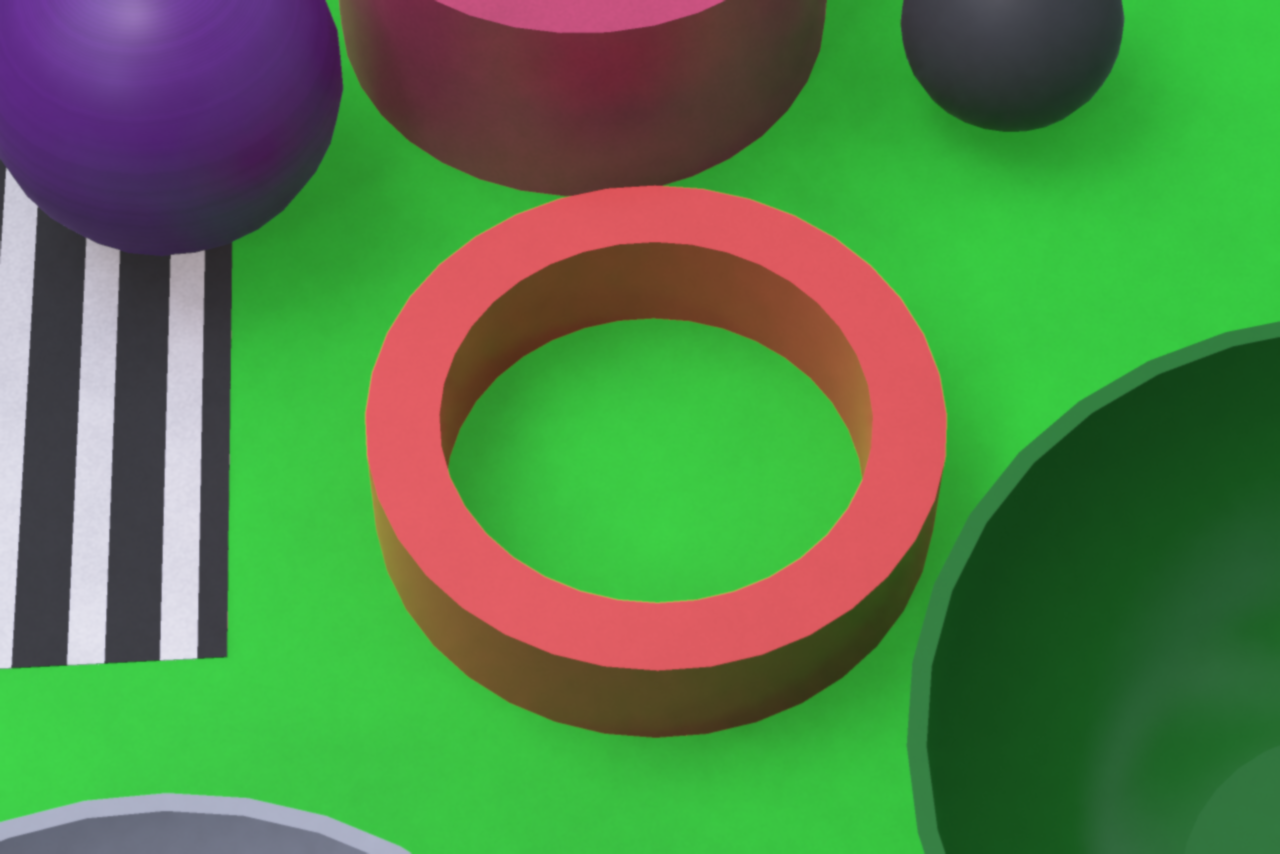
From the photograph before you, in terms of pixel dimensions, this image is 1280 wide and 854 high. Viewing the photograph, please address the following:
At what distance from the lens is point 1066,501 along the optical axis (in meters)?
0.503

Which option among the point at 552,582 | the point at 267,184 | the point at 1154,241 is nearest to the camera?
the point at 552,582

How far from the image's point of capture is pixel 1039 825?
501 millimetres

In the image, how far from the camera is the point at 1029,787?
0.501 m

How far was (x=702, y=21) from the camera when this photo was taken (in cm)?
55.9

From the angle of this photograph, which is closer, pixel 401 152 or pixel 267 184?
pixel 267 184

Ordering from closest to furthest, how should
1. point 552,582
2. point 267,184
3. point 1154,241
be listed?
point 552,582 → point 267,184 → point 1154,241

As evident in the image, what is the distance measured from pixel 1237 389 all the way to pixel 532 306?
131mm

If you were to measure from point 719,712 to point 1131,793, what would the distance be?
0.071 metres

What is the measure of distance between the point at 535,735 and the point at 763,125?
0.139 m

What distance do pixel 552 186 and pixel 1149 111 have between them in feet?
0.393

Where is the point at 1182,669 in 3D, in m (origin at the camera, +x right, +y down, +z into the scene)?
(0.093, 0.041, 0.524)

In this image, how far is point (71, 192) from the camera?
546 millimetres

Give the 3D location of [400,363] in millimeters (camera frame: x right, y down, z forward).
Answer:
(-42, -11, 542)

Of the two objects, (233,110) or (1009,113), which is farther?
(1009,113)

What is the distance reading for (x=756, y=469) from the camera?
0.559m

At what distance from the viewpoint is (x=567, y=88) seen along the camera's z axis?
1.859ft

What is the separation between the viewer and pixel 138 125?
0.535 meters

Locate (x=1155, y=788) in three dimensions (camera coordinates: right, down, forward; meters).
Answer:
(0.087, 0.061, 0.517)

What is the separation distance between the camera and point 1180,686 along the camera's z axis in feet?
1.719

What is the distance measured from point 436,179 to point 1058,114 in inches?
4.74

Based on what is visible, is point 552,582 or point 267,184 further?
point 267,184
